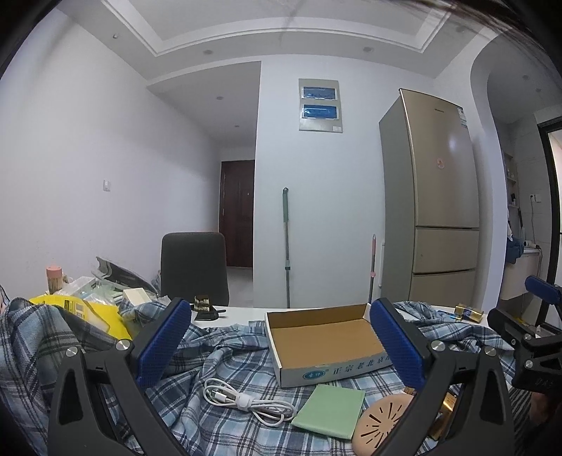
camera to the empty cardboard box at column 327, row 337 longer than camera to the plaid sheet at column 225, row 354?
yes

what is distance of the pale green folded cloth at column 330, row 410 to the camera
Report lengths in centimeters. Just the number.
18.9

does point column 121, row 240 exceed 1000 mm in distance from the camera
yes

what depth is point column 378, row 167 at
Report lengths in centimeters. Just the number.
143.5

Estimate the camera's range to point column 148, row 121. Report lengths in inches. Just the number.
70.3

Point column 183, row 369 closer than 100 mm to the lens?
no

